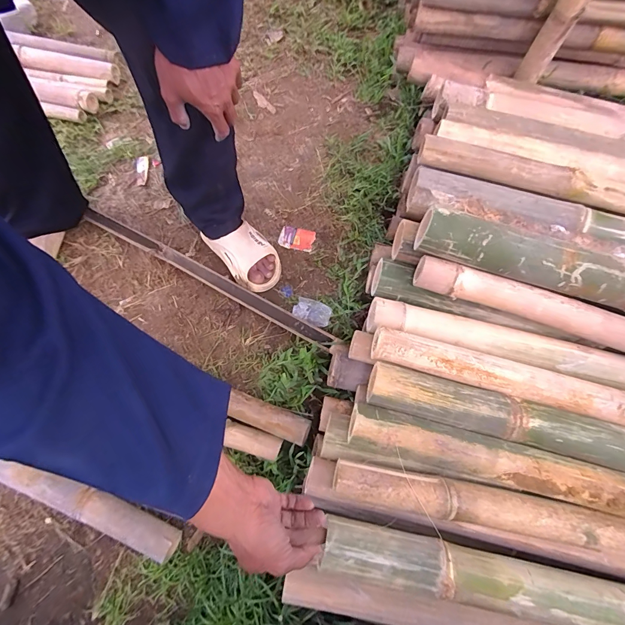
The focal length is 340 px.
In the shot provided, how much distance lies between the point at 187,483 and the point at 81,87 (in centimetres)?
124.9

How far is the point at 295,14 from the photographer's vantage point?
4.003 feet

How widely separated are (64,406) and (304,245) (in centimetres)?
68.3

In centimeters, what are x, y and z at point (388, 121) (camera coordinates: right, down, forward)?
(22.3, -56.3, 101.1)

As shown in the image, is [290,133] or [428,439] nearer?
[428,439]

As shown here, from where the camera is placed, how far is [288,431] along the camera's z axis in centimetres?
62.6

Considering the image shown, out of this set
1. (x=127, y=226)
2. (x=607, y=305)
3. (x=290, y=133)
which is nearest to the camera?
(x=607, y=305)

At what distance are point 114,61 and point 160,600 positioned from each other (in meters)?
1.427

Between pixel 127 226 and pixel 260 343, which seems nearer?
pixel 260 343

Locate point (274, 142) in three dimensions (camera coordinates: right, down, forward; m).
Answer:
(-0.112, -0.500, 1.012)

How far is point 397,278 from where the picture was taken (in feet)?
1.959

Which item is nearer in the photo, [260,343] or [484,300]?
[484,300]

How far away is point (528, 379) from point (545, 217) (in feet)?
0.927

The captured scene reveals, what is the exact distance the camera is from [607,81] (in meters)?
0.857

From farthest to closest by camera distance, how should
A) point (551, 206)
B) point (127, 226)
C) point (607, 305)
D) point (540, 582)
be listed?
point (127, 226) → point (551, 206) → point (607, 305) → point (540, 582)

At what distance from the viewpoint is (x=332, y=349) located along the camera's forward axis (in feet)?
2.366

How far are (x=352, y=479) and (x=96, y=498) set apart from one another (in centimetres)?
43.9

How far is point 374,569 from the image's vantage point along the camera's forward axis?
0.397 metres

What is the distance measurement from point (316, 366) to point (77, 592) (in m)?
0.575

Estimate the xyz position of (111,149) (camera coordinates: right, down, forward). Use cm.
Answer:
(-59.2, -47.7, 100.9)

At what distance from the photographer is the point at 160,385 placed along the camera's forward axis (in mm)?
288

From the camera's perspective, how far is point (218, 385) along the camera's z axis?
0.354m

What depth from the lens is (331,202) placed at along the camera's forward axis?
0.901 metres
